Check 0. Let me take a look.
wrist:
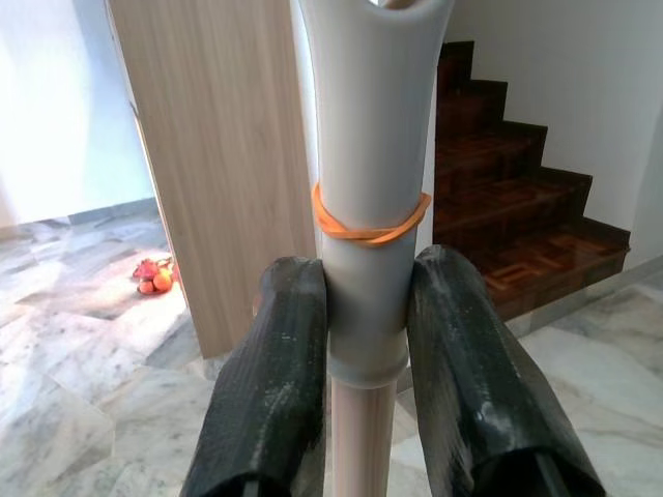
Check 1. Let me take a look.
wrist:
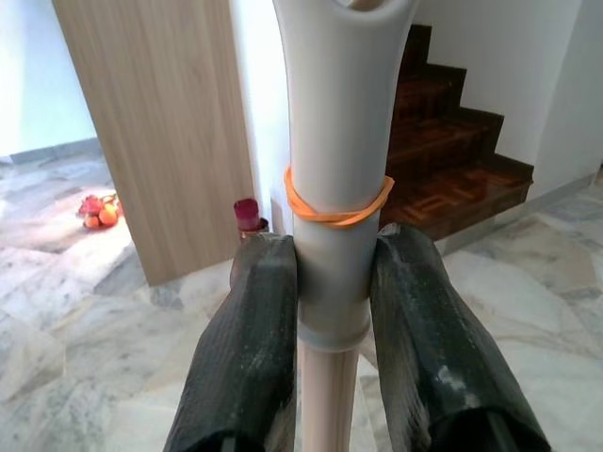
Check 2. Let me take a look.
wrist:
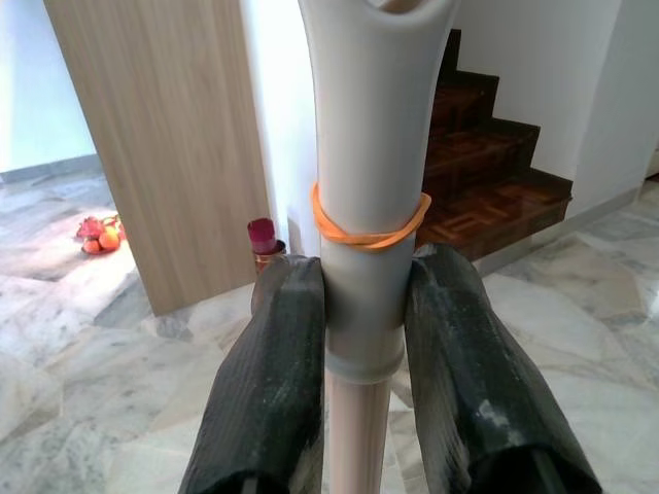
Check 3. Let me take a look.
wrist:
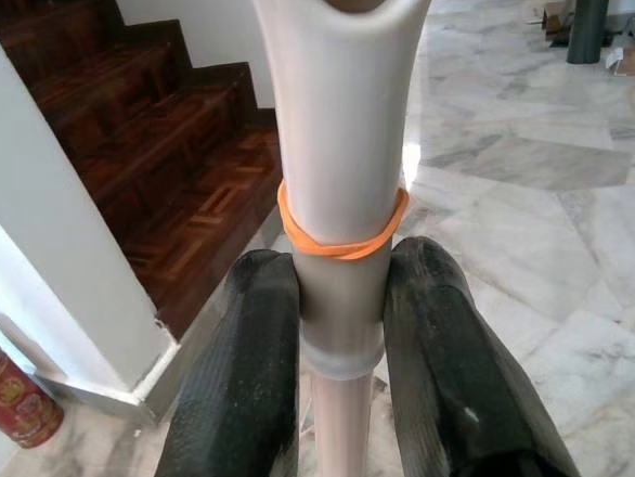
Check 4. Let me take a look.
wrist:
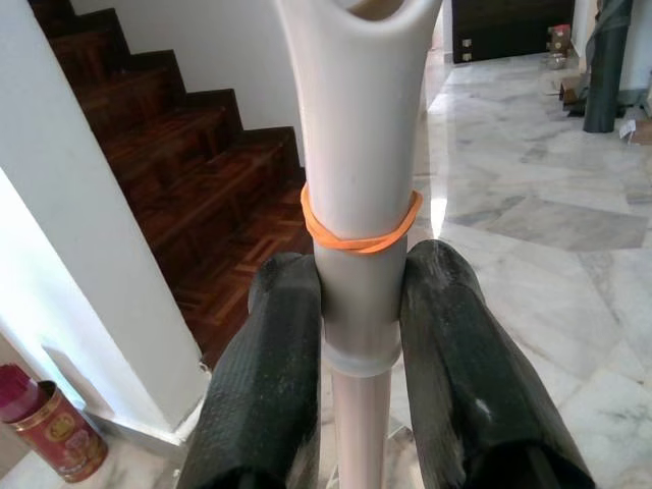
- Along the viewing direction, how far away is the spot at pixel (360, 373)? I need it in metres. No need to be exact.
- 0.1 meters
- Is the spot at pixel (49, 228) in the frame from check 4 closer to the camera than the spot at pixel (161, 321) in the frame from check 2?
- yes
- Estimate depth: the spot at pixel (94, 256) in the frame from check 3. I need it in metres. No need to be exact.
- 0.8 meters
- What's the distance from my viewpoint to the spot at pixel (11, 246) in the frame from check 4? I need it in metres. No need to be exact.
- 0.7 meters
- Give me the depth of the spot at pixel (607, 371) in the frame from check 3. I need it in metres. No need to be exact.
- 0.9 meters
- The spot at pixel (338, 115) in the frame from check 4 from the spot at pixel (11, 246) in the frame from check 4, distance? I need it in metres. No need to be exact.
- 0.9 meters
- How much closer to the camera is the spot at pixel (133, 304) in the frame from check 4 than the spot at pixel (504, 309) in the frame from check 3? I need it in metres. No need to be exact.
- 0.2 meters
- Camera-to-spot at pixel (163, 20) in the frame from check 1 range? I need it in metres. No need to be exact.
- 1.1 meters
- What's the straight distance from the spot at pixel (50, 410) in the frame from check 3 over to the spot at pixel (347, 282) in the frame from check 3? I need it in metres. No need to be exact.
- 1.1 meters
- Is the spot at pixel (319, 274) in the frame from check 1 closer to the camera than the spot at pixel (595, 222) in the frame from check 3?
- yes
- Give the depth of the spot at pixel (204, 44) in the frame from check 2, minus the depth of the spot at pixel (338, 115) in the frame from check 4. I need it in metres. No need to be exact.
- 1.1 meters
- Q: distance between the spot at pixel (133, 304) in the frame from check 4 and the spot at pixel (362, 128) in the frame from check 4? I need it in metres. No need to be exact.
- 0.9 meters
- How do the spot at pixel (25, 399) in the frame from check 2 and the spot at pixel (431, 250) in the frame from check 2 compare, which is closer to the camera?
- the spot at pixel (431, 250) in the frame from check 2
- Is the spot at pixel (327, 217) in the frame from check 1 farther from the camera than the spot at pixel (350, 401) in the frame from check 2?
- no
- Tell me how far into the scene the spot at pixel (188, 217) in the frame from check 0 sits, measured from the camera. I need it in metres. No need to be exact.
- 1.3 meters
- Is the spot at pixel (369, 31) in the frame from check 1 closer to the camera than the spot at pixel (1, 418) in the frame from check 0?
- yes
